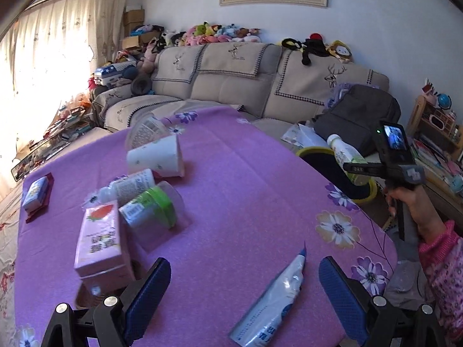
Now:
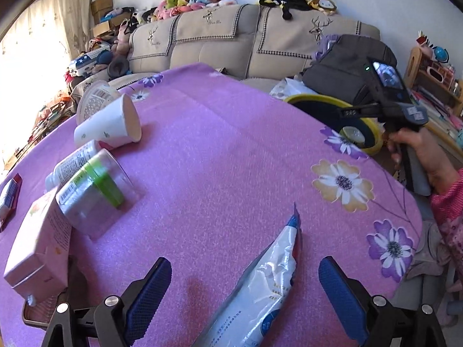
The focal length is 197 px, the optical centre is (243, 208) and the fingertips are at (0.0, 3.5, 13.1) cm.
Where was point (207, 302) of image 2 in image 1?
[242, 302]
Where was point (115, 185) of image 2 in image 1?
[174, 212]
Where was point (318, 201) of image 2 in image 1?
[318, 241]
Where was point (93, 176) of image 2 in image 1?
[160, 202]
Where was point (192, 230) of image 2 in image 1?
[232, 253]
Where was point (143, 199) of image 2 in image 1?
[191, 226]
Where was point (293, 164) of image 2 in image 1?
[303, 212]
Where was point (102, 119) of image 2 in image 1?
[156, 152]
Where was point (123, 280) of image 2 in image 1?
[176, 283]
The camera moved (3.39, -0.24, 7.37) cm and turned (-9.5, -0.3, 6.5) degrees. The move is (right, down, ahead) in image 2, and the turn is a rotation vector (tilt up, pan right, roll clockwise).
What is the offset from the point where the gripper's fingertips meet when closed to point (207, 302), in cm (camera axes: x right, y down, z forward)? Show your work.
Match in image 1: (242, 302)
Lens distortion: too large to triangulate
Estimated depth ≈ 12.4 cm
Right of the camera ≈ -2.4 cm
Down from the camera ≈ 6.6 cm
Offset = (right, down, depth) - fingertips = (-2.4, 6.6, 12.4) - (0.0, 3.5, 13.1) = (-2.4, 3.1, -0.7) cm
Would closing now pinch that exact spot? no
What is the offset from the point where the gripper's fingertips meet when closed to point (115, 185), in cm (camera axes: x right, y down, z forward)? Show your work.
Match in image 1: (174, 212)
Lens distortion: too large to triangulate
Estimated depth ≈ 14.8 cm
Right of the camera ≈ -11.4 cm
Down from the camera ≈ -2.0 cm
Offset = (right, down, depth) - fingertips = (-11.4, -2.0, 14.8) - (0.0, 3.5, 13.1) = (-11.4, -5.5, 1.7) cm
Would closing now pinch that exact spot? no
